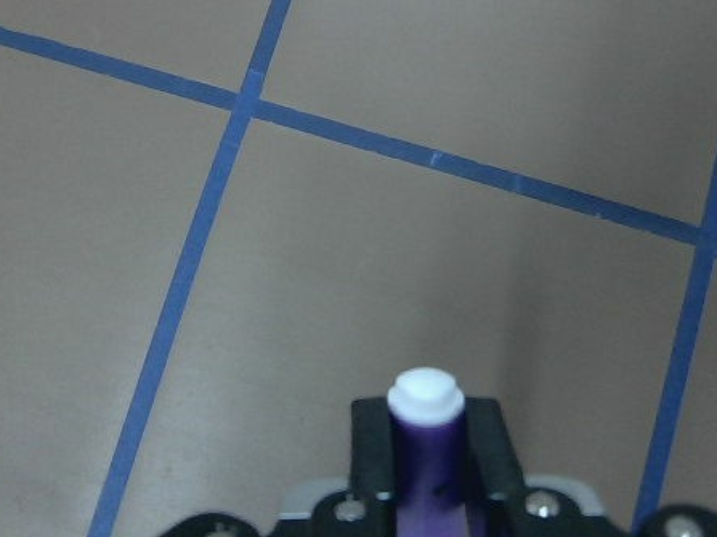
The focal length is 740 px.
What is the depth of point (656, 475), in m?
0.35
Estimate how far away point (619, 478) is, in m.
0.35
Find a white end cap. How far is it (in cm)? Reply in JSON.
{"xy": [424, 396], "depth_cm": 13.7}
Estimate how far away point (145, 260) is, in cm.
36.2
